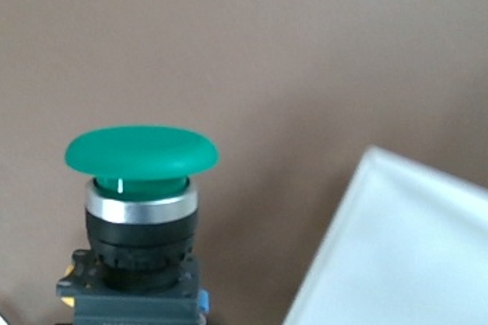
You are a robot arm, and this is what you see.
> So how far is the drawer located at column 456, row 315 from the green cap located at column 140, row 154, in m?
They're about 0.20 m apart.
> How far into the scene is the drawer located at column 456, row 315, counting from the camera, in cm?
It's 26 cm away.
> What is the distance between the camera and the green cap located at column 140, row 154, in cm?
13 cm, roughly.
